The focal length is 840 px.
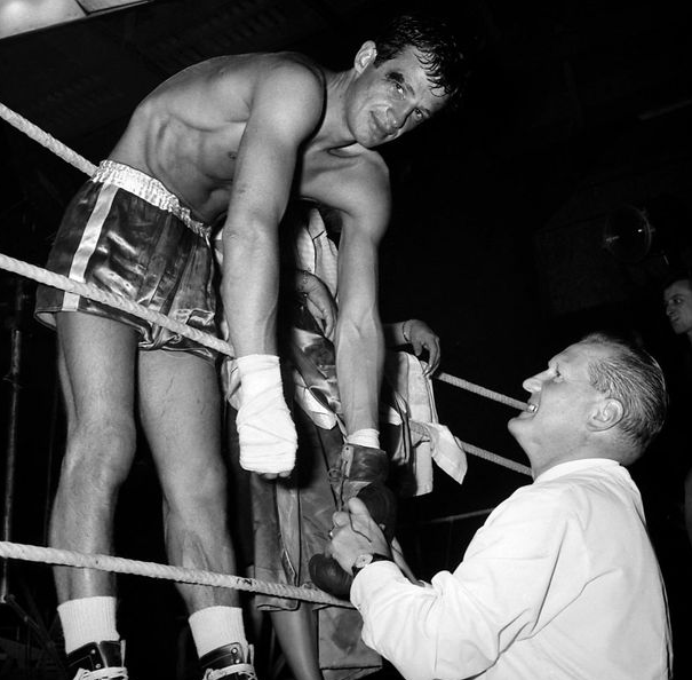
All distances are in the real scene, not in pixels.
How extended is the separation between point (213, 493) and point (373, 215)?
779 mm

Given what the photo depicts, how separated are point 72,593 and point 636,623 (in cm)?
88

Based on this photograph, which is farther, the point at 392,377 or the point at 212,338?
the point at 392,377

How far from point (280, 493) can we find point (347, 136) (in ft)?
2.67

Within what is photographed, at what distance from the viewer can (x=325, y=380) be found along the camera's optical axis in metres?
2.01

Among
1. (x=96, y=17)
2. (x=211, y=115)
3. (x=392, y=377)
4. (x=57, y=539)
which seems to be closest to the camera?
(x=57, y=539)

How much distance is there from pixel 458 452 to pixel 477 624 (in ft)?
3.46

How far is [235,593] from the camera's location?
1.56 m

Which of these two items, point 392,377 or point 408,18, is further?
point 392,377

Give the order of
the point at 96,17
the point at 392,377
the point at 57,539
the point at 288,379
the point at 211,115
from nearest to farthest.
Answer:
the point at 57,539 → the point at 211,115 → the point at 288,379 → the point at 392,377 → the point at 96,17

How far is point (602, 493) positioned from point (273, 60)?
3.37 ft

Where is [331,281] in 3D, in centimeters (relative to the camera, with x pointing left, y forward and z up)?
(4, 244, 17)

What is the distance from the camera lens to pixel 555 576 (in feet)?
4.03

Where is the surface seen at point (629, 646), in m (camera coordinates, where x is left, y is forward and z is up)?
(-0.42, 1.24, -0.45)

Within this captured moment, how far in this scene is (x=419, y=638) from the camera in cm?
119

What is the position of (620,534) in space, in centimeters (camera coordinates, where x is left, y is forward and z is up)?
(-42, 129, -30)

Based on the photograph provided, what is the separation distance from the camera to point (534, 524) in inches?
48.0

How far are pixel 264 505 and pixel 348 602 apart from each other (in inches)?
15.2

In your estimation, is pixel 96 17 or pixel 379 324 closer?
pixel 379 324

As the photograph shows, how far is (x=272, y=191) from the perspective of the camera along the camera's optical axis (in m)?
1.55

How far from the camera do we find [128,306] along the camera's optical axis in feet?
4.72

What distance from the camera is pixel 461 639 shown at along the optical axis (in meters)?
1.18

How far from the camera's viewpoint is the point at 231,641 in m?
1.48
